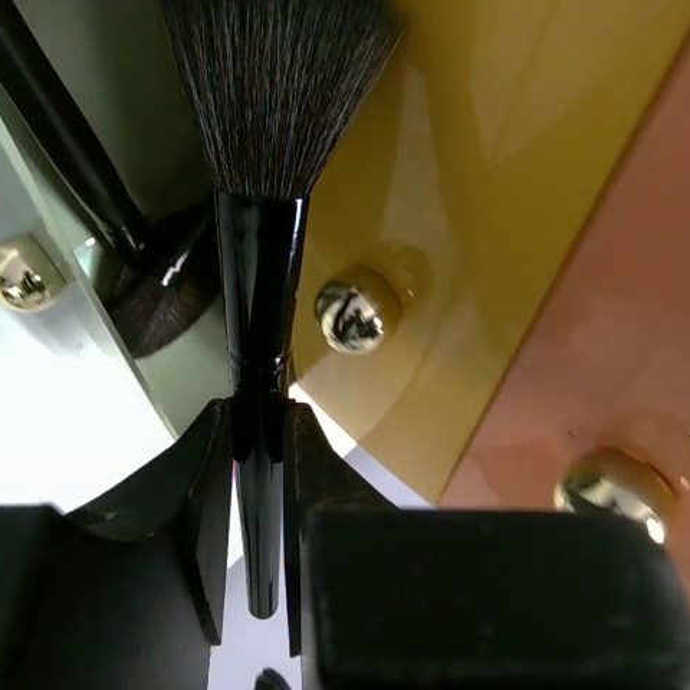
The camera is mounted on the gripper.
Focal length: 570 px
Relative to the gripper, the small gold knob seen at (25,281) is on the left.
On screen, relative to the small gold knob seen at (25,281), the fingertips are lower.
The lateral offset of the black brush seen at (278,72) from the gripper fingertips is 0.5cm to the right.
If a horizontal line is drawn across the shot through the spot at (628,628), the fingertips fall above it.
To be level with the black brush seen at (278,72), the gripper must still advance 0.7cm.
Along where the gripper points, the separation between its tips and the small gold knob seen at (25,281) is 3.6cm.
